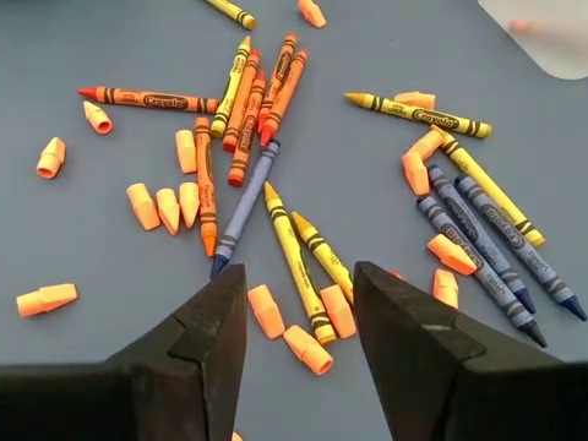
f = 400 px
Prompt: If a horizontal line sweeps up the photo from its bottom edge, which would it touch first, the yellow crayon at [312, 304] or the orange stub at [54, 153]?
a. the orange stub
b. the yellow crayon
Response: b

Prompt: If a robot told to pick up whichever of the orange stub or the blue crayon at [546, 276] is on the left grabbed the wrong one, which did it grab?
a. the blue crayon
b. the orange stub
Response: a

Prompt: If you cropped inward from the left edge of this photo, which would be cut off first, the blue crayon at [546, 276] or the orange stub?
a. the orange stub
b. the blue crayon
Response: a

